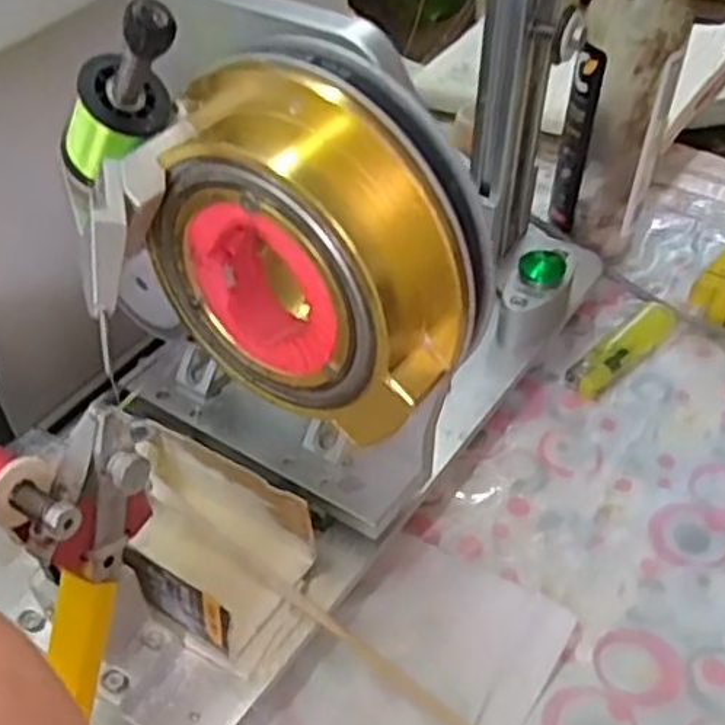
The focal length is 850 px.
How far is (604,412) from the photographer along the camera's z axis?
16.35 inches

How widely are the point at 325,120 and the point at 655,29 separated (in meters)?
0.286

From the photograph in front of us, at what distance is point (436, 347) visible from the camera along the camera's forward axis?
10.59 inches

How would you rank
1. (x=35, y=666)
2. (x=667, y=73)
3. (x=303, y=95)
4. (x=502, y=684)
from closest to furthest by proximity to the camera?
(x=35, y=666) < (x=303, y=95) < (x=502, y=684) < (x=667, y=73)

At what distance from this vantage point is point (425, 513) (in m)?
0.388

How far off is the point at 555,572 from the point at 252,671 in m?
0.139

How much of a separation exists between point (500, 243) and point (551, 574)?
17.6 cm

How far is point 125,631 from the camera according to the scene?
12.16 inches

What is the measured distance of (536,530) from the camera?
38.0 centimetres

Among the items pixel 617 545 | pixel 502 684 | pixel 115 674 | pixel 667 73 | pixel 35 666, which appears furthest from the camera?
pixel 667 73

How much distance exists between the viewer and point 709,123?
1.607 feet

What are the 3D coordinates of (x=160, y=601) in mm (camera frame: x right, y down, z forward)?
(-78, 93, 316)

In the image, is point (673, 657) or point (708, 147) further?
point (708, 147)

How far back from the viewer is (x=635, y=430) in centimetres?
41.0

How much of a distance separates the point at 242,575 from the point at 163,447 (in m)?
0.064

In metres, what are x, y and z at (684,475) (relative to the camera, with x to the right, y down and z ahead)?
(0.150, 0.055, 0.398)

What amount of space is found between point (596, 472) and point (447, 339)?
6.62 inches

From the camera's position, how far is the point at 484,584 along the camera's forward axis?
35.1 centimetres

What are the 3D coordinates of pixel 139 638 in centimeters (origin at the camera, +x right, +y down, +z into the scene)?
(-8.4, 10.4, 30.6)

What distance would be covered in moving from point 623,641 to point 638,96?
0.983 ft

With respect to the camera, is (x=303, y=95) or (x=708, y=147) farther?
(x=708, y=147)

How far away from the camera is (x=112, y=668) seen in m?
0.298

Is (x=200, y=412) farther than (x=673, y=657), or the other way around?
(x=200, y=412)
